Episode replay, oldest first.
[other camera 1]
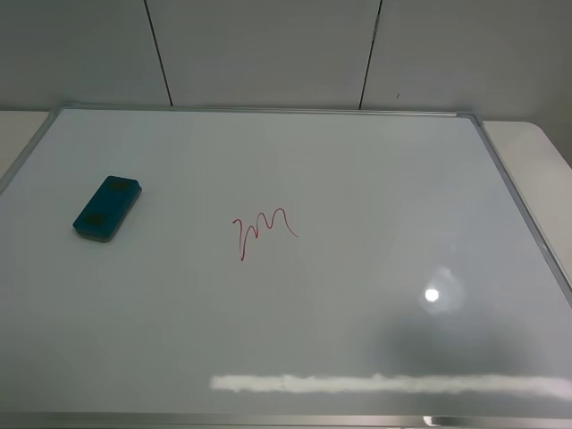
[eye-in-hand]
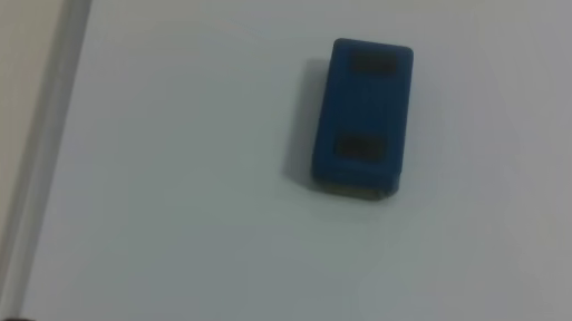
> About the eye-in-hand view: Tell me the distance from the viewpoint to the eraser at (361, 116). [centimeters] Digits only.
43.0
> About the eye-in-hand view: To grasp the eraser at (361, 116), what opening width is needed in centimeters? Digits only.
5.3
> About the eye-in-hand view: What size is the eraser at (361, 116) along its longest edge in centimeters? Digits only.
10.7
